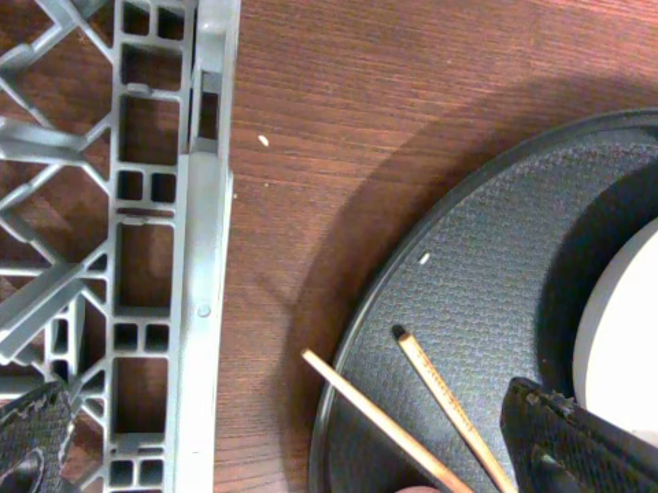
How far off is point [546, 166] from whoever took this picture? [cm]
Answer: 25.0
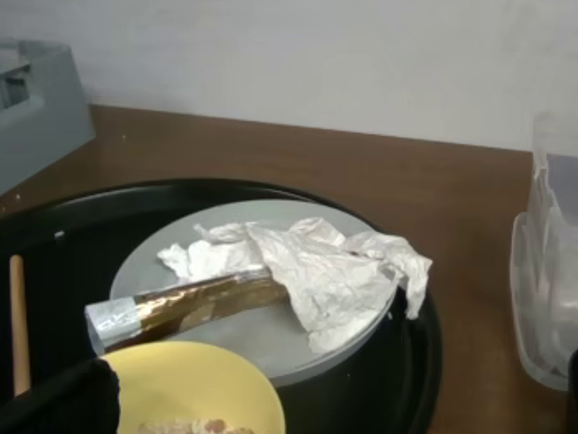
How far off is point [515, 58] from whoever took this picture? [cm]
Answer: 52.7
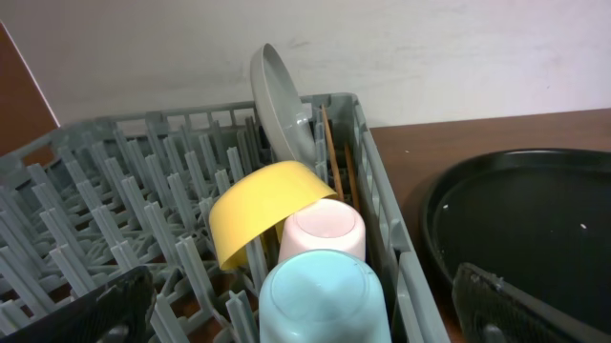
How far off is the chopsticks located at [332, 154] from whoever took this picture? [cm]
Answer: 45.1
